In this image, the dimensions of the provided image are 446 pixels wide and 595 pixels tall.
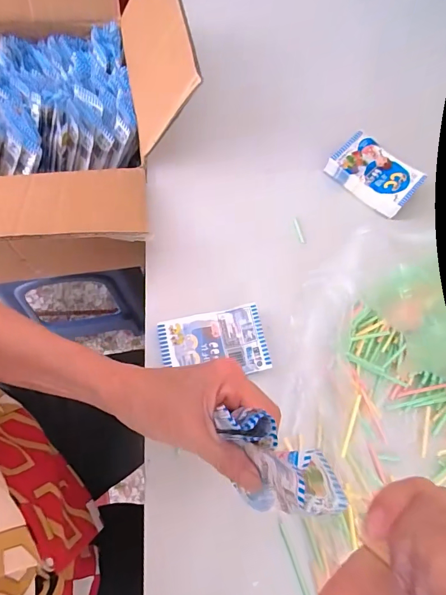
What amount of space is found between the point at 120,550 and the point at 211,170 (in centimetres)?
52.7

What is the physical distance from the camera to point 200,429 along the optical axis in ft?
0.838

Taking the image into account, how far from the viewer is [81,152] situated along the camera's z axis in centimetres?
49.1

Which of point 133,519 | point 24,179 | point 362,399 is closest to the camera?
point 362,399

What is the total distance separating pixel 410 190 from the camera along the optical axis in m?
0.467

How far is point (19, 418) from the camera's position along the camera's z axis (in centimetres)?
40.6

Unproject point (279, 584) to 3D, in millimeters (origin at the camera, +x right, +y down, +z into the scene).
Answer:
(48, 244, 328)

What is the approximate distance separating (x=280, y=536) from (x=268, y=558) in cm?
2.1

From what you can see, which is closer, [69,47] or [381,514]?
[381,514]

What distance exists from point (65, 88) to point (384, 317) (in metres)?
0.519

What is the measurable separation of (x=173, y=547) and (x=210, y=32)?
1.056 meters

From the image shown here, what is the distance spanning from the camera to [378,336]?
41.1cm

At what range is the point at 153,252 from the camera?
0.427 meters

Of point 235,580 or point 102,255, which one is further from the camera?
point 102,255

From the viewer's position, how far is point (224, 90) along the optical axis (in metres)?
1.113

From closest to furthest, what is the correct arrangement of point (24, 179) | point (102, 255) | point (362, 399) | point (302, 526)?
1. point (302, 526)
2. point (362, 399)
3. point (24, 179)
4. point (102, 255)

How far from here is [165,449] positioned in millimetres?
353

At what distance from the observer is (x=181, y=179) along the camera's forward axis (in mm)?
507

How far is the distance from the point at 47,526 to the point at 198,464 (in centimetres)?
13.6

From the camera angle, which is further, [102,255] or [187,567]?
[102,255]

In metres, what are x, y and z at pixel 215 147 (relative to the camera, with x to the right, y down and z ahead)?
(-0.010, -0.211, 0.540)

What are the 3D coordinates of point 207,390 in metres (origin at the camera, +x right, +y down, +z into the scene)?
(-0.010, 0.063, 0.260)

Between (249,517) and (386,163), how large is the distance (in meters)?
0.433
